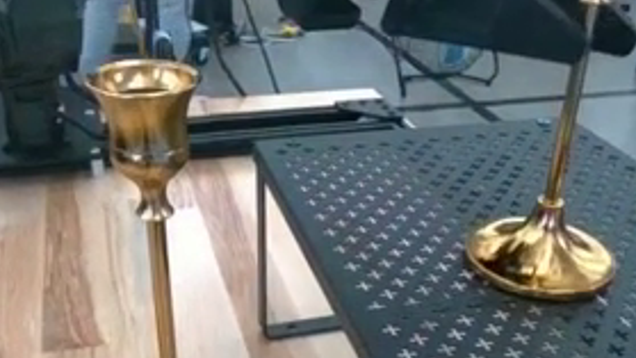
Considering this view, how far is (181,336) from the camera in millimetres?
489

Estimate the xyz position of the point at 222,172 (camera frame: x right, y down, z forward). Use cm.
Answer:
(-9.2, -0.5, 72.1)

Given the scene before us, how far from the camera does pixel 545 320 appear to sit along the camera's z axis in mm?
287

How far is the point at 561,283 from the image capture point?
30.0 centimetres

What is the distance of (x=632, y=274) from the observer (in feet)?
1.045

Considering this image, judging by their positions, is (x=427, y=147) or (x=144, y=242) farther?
(x=144, y=242)

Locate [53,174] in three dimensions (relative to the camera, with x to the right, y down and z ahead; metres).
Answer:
(-0.247, -0.003, 0.701)

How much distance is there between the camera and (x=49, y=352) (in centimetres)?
46.7

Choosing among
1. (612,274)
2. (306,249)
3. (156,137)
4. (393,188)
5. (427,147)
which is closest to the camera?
(156,137)

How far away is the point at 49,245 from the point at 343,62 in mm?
3225

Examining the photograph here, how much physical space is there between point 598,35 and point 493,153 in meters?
0.140

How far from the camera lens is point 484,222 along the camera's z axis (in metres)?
0.357

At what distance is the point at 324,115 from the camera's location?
829 millimetres

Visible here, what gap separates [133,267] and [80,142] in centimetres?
20.4

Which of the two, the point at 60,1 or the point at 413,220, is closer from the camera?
the point at 413,220

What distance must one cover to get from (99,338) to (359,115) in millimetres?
429

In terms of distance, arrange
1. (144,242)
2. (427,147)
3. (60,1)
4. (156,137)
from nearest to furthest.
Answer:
(156,137)
(427,147)
(144,242)
(60,1)

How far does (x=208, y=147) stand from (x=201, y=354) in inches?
12.53

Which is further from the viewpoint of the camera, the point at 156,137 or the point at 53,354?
the point at 53,354

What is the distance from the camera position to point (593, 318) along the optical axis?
288 mm

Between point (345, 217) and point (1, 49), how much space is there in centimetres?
43.8

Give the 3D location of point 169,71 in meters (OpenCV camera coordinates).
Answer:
(-0.043, -0.031, 0.222)

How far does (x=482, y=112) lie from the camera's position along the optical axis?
3.259 m
